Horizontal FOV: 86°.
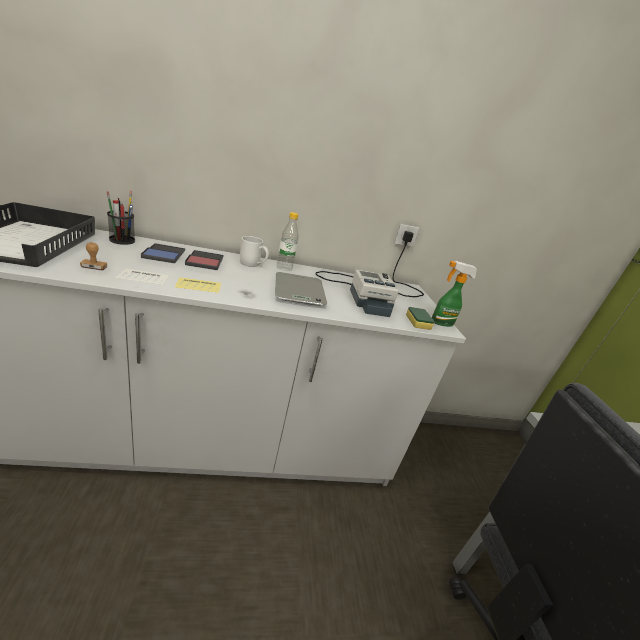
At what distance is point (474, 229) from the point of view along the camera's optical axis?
1.44 m

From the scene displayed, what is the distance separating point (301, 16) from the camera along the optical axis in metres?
1.05

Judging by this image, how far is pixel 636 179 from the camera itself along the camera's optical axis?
140.2cm

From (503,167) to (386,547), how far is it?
5.034 feet

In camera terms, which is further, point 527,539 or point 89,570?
point 89,570

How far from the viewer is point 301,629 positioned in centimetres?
102.8

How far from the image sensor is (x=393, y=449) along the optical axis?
139.0 cm

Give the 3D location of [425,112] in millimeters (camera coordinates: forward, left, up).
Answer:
(1206, -374, 737)

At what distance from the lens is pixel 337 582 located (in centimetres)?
115.8

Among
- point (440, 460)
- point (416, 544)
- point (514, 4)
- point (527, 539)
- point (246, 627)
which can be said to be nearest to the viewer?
point (527, 539)

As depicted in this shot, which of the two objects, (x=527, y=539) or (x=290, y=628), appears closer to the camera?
(x=527, y=539)

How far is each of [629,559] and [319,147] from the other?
1307mm

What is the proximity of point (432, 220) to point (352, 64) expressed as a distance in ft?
2.06

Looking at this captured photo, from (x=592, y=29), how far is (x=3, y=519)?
8.304 feet

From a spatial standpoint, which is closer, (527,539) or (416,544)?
(527,539)

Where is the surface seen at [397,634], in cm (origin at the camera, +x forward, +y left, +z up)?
(106.8, -24.4, -98.8)

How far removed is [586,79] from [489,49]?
15.34 inches

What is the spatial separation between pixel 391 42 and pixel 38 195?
4.335ft

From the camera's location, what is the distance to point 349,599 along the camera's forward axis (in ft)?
3.68

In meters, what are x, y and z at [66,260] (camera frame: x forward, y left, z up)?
(1.007, 0.751, 0.176)

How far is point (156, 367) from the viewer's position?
3.551 ft

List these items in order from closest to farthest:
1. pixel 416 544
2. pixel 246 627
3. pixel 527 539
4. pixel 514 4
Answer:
pixel 527 539, pixel 246 627, pixel 514 4, pixel 416 544

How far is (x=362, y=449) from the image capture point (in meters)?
1.37
